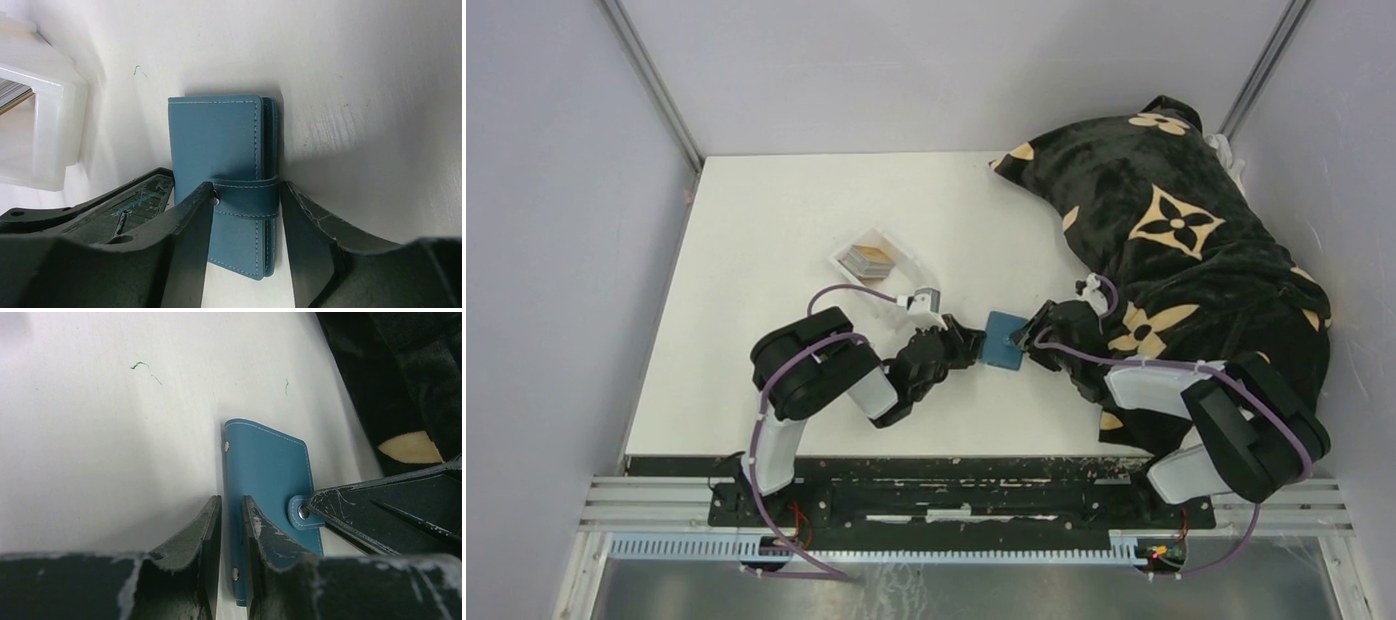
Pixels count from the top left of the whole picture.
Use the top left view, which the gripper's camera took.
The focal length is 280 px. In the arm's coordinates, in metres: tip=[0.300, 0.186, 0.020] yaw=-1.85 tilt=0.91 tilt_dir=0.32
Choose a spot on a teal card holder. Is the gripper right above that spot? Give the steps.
Teal card holder: at (220, 147)
Where the gripper would land: (247, 186)
Error right in the image ≈ -0.018 m
Error up in the image ≈ 0.020 m
Image right, in the arm's axes = (cos(yaw), sin(yaw)) = (cos(-1.85), sin(-1.85)) = (-0.276, -0.961)
Image up, in the arm's axes = (-sin(yaw), cos(yaw)) = (0.961, -0.276)
Move = error right · image right + error up · image up = -0.018 · (-0.276, -0.961) + 0.020 · (0.961, -0.276) = (0.024, 0.012) m
New position = tip + move = (0.300, 0.186) + (0.024, 0.012) = (0.324, 0.198) m
Distance to move = √(0.024² + 0.012²) = 0.027 m
Lined up (within 0.02 m)? 0.027 ≥ 0.02, so no
